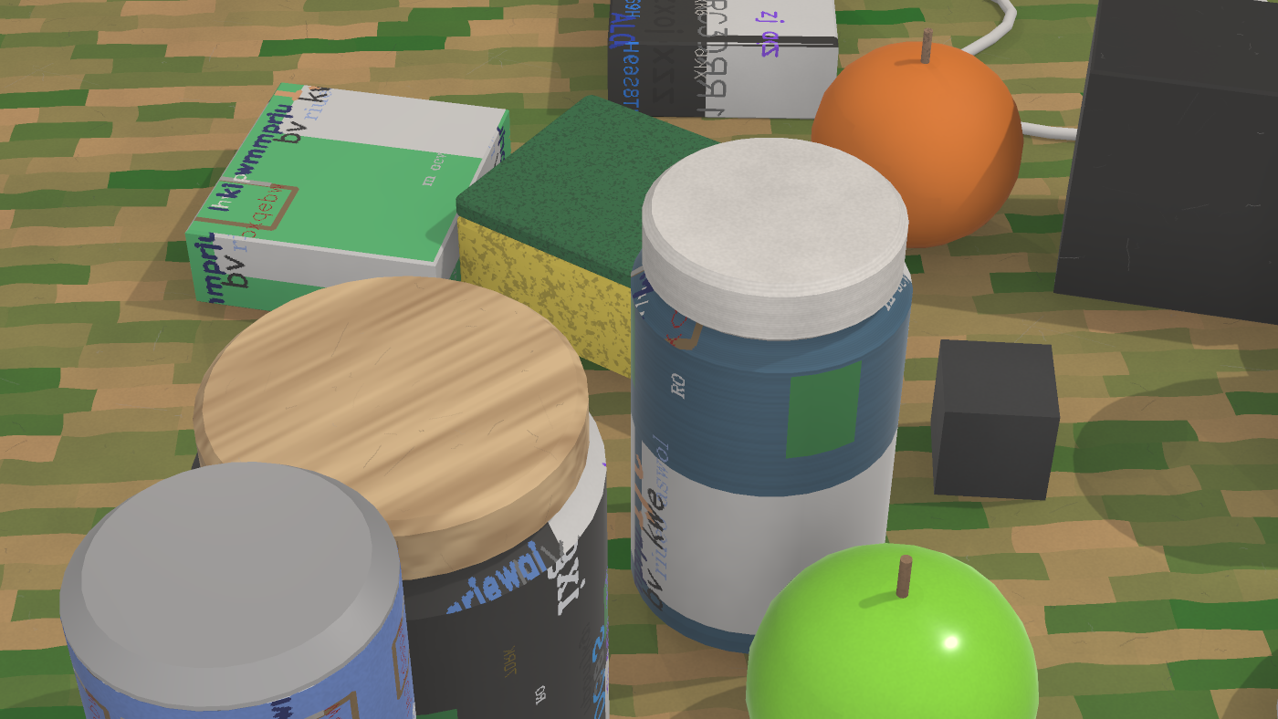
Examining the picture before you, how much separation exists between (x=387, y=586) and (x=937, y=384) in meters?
0.242

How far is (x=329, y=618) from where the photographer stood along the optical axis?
314 millimetres

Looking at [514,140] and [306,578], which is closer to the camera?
[306,578]

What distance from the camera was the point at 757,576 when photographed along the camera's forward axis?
0.463 meters

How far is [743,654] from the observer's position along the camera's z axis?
0.487 metres

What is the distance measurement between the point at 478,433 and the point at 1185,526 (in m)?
0.221

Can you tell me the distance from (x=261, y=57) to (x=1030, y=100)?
25.4cm

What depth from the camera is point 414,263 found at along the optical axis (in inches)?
22.13

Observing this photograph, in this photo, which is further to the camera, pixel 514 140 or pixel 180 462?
pixel 514 140

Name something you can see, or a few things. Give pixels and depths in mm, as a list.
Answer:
- cube [994, 420]: 511 mm

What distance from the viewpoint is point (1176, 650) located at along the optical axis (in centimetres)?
48.8

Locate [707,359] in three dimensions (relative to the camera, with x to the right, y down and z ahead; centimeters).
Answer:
(1.4, 0.0, 42.7)

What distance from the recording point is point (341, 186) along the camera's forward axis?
58.8cm

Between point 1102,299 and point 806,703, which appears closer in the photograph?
point 806,703

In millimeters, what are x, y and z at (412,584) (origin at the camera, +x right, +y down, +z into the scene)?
(-41, 40, 371)

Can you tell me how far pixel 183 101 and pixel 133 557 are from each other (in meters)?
0.369

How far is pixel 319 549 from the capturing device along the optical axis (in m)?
0.326

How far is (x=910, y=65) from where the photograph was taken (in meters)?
0.581
